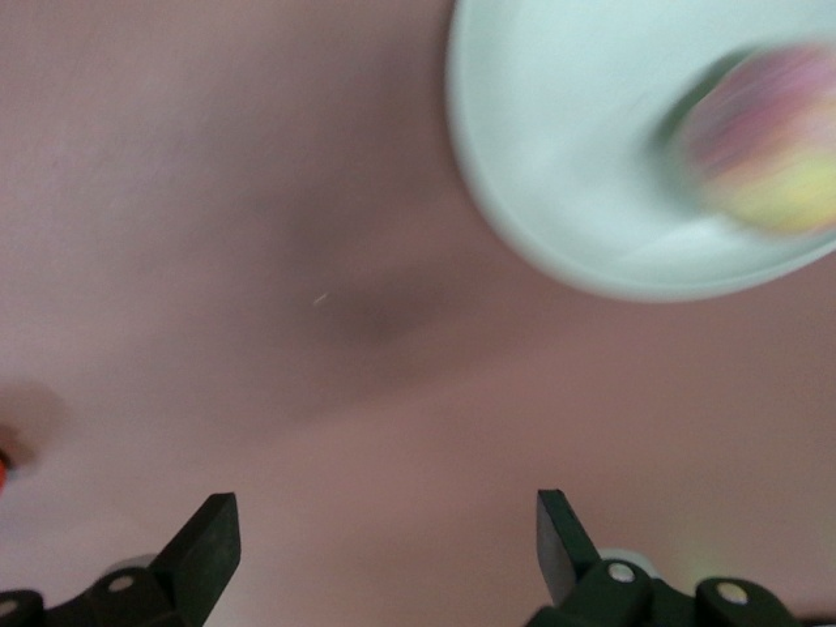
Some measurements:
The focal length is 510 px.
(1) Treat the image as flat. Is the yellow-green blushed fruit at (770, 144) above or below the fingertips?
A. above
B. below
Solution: A
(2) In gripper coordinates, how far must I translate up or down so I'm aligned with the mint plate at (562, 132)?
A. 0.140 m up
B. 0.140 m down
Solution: A
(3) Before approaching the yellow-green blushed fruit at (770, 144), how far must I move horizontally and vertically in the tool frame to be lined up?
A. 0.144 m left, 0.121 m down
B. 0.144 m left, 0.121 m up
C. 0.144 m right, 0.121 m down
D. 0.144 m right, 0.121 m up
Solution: D
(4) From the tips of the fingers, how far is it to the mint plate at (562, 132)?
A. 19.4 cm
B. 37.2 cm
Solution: A
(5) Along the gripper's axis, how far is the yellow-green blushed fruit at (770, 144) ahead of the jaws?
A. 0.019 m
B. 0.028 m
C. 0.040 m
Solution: C
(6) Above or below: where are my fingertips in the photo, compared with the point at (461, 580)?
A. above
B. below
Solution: A
